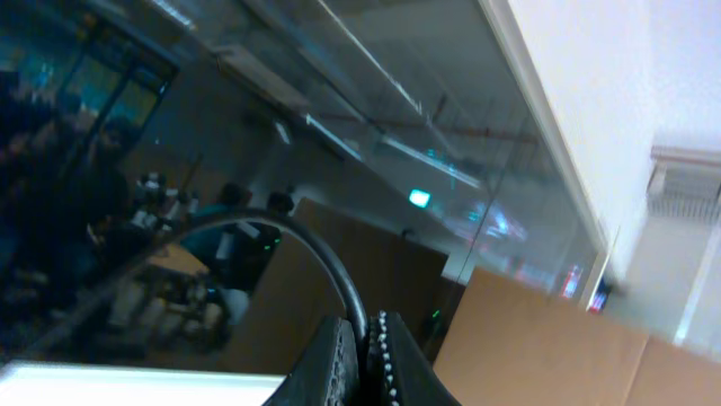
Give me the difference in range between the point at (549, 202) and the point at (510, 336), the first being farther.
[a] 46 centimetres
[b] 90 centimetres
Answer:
[b]
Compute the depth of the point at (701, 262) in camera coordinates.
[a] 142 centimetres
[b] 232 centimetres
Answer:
[b]
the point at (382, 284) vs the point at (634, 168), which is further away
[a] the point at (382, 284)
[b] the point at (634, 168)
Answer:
[b]
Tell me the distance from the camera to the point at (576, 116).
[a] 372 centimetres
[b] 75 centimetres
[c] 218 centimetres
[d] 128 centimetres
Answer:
[d]
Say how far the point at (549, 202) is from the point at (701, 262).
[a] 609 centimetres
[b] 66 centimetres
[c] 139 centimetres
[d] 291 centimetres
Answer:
[c]
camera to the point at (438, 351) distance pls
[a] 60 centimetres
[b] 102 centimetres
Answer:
[b]
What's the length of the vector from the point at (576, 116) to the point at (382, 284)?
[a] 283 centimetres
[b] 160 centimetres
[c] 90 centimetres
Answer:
[c]
